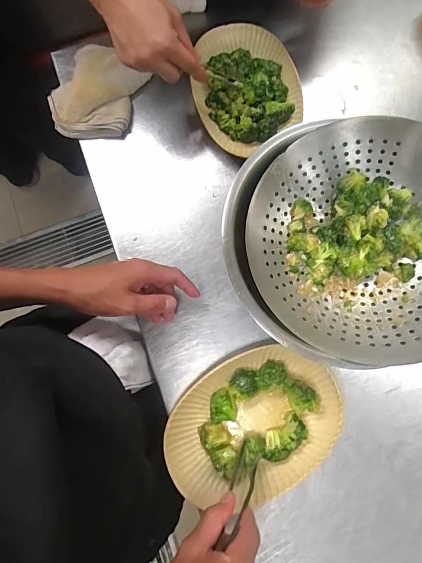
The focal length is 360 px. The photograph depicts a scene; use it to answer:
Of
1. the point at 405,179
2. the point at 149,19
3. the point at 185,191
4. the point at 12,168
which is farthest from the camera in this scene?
the point at 12,168

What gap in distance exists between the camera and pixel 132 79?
0.531 m

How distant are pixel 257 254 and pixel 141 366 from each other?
211 millimetres

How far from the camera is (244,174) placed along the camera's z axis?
428 mm

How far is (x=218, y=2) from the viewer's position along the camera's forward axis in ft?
1.811

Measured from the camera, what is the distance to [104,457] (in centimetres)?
31.0

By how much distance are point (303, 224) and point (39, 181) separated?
46.88 inches

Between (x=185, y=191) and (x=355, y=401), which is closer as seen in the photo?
(x=355, y=401)

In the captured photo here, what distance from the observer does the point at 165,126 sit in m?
0.554

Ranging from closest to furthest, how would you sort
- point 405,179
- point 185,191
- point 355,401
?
1. point 405,179
2. point 355,401
3. point 185,191

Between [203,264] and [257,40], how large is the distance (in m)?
0.370

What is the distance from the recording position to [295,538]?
18.71 inches

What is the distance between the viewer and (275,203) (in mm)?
462

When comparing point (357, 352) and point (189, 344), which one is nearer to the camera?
point (357, 352)

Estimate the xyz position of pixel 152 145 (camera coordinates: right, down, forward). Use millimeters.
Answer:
(-92, -217, 558)

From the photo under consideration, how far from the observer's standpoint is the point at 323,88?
56.3cm

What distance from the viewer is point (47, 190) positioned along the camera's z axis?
1.386 meters

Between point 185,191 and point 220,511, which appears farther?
point 185,191

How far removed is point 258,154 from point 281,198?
0.221 ft

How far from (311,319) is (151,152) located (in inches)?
13.96

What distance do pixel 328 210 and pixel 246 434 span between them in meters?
0.318

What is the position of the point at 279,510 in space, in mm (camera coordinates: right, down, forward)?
(89, 291, 481)

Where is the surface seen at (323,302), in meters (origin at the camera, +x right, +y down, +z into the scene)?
(0.146, 0.026, 0.458)
